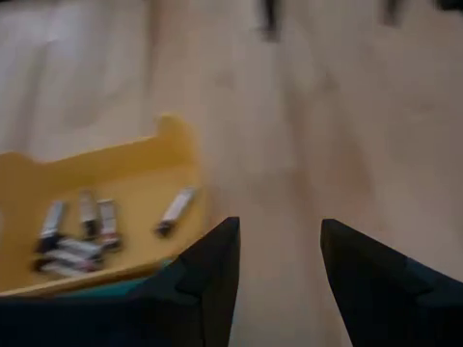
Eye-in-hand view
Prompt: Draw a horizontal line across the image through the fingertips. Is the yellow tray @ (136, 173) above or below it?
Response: above

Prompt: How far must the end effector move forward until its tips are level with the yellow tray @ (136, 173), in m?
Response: 0.148 meters

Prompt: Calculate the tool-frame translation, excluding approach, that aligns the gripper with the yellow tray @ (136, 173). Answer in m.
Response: left by 0.106 meters and down by 0.030 meters

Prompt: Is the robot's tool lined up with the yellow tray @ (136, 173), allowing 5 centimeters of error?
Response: nope

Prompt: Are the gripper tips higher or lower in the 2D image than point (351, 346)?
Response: higher

